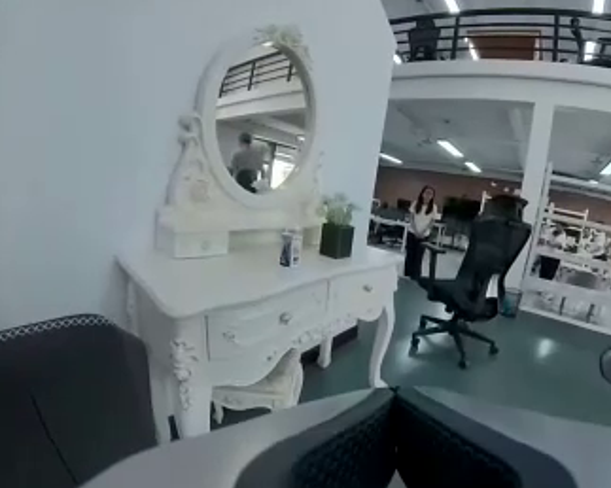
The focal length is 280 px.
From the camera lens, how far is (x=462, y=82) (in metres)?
2.874

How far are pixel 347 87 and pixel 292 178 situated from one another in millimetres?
575

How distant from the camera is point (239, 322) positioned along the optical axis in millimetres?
662

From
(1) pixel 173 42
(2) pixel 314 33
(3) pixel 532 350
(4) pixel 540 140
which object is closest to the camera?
(1) pixel 173 42

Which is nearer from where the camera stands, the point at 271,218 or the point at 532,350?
the point at 271,218

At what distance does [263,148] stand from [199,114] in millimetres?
298

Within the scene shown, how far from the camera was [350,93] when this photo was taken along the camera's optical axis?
4.513 feet

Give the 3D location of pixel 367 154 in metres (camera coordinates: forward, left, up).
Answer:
(1.623, -0.352, 0.537)

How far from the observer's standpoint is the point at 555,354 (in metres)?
1.717

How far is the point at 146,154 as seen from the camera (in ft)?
2.708

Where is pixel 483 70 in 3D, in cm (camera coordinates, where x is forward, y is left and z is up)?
(261.7, -195.4, 210.0)

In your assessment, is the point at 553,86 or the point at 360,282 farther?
the point at 553,86

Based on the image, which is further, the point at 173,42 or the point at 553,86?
the point at 553,86

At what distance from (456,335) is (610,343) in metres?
2.112

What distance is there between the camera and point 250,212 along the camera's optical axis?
1099 millimetres

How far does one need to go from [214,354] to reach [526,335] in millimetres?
2762

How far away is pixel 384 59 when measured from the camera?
5.030ft

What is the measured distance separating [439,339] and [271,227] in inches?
67.99

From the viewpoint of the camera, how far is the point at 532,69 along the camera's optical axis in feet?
7.283

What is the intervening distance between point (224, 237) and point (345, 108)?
0.914 meters

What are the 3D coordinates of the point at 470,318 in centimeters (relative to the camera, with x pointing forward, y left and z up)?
(163.7, -107.2, -50.7)

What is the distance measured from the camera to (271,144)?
1.146m

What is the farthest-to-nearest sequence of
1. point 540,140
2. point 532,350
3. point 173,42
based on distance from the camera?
point 540,140 → point 532,350 → point 173,42
